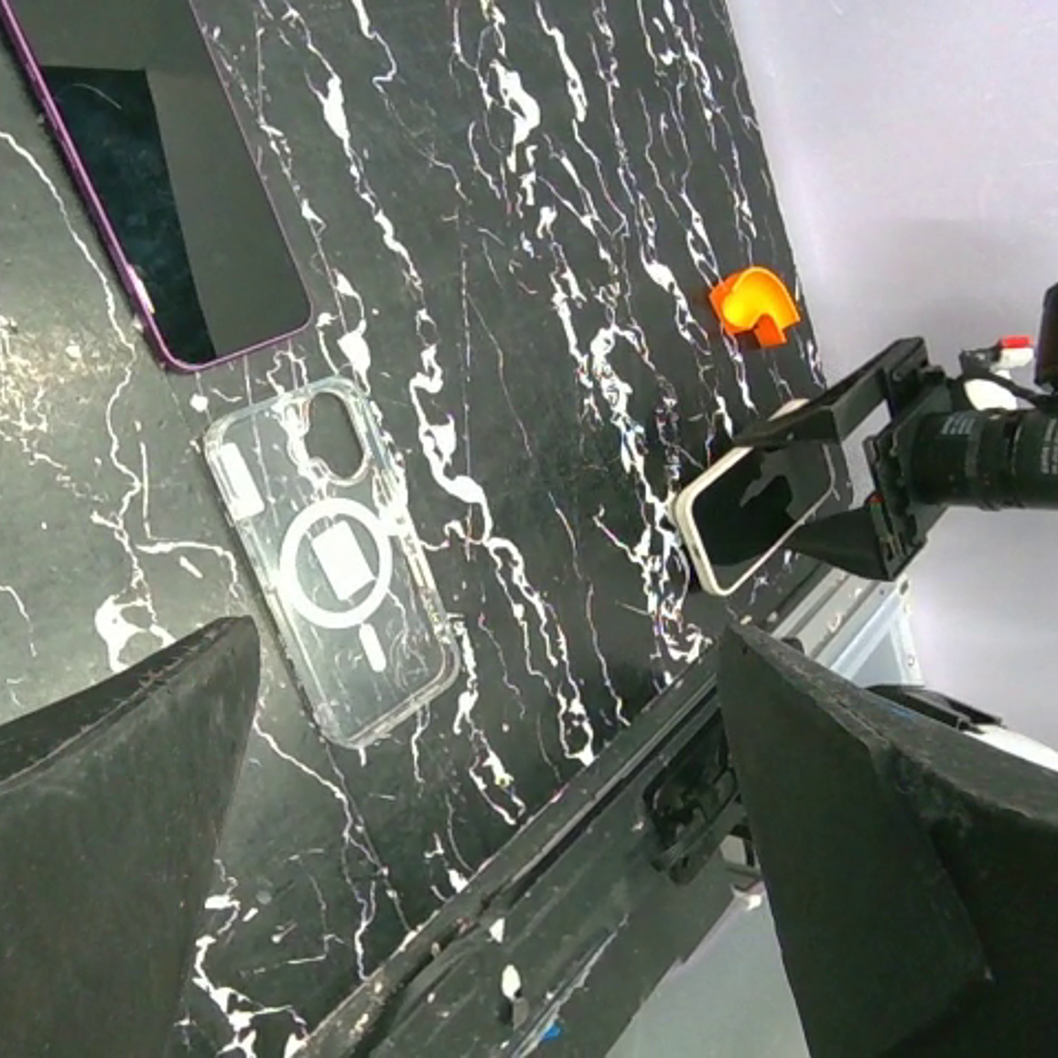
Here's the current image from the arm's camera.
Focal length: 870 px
Q1. Give me the depth of the case at (329, 541). (Unit: cm) No need to be exact. Answer in a sentence.
A1. Measured from the camera, the case at (329, 541) is 37 cm away.

Q2. For this image, determine the depth of the phone at (124, 78). (Unit: cm) No need to be exact. Answer in a sentence.
A2. The camera sees the phone at (124, 78) at a depth of 32 cm.

Q3. What's your best estimate of how long the case at (329, 541) is? (Unit: cm) No need to be exact. Answer in a sentence.
A3. From one end to the other, the case at (329, 541) is roughly 15 cm.

